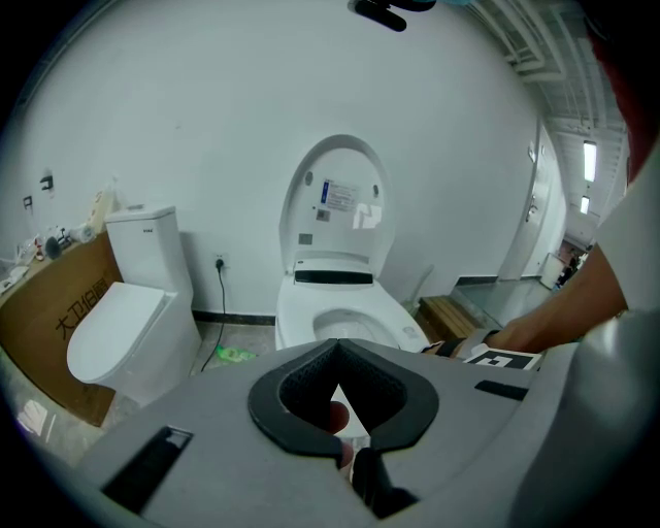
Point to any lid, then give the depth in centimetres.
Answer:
[338, 206], 57.3 centimetres
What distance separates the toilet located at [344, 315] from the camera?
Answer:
About 55.9 centimetres
